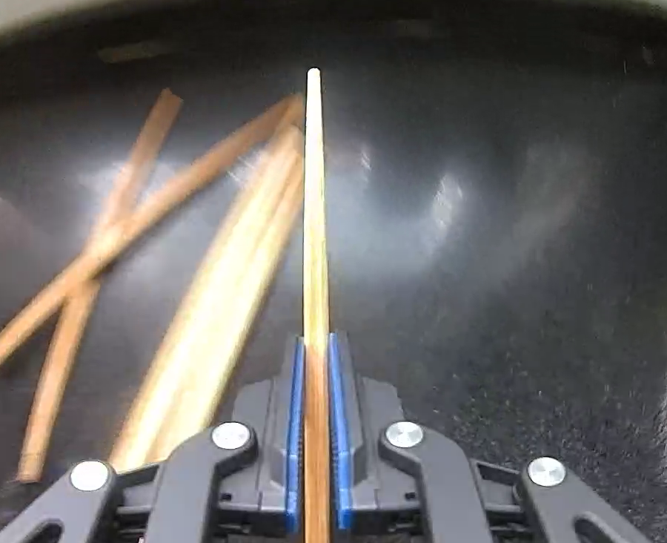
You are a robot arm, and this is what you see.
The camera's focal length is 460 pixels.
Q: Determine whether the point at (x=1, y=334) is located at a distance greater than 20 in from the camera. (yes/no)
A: no
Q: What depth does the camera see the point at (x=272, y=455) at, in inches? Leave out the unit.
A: 3.1
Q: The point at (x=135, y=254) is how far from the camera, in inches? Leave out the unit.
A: 8.6
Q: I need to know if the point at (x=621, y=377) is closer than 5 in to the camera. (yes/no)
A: no
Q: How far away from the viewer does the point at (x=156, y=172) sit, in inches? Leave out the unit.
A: 9.3
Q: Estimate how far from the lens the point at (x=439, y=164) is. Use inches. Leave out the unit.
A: 9.1
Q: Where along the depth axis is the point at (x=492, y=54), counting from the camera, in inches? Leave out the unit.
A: 10.2
